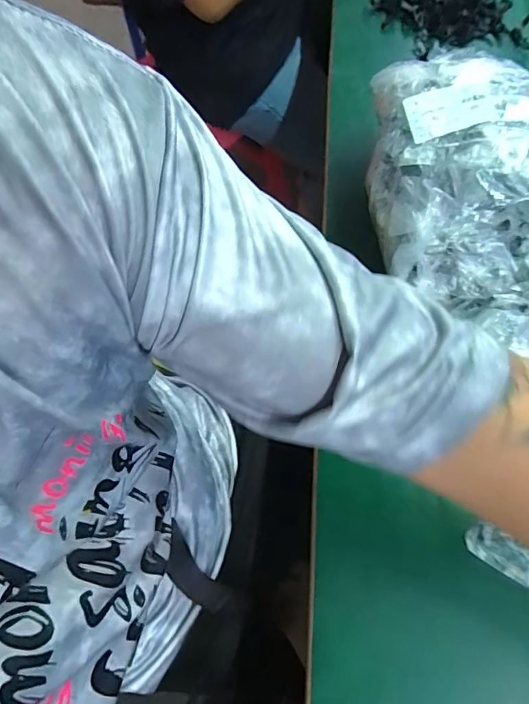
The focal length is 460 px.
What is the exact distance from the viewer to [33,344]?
16.9 centimetres

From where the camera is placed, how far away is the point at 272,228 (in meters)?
0.204

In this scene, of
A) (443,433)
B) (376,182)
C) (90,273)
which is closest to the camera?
(90,273)

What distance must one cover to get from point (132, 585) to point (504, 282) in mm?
375

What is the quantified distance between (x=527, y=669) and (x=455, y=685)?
5.3 centimetres

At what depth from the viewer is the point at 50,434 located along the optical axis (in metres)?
0.200

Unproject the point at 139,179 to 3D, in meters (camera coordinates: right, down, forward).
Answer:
(-0.044, -0.062, 0.165)

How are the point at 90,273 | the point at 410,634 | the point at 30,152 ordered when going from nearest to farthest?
the point at 30,152 < the point at 90,273 < the point at 410,634

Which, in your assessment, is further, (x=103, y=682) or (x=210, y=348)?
(x=103, y=682)

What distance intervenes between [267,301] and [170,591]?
29.5 centimetres

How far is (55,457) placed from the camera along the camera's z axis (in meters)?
0.214

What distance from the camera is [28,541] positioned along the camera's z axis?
21.1 cm

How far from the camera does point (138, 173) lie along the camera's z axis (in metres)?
0.164

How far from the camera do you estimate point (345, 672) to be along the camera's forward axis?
1.128 ft

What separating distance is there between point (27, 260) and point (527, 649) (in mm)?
407

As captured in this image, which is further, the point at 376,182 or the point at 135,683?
the point at 376,182

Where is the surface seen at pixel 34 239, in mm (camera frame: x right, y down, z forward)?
(-73, -37, 151)

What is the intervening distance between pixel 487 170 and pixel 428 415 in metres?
0.231

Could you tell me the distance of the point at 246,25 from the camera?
88.6 cm

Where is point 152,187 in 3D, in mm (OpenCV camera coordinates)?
(-40, -60, 168)

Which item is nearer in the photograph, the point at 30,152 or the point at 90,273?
the point at 30,152

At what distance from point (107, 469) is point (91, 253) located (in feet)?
0.455

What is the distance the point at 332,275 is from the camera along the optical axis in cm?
20.4
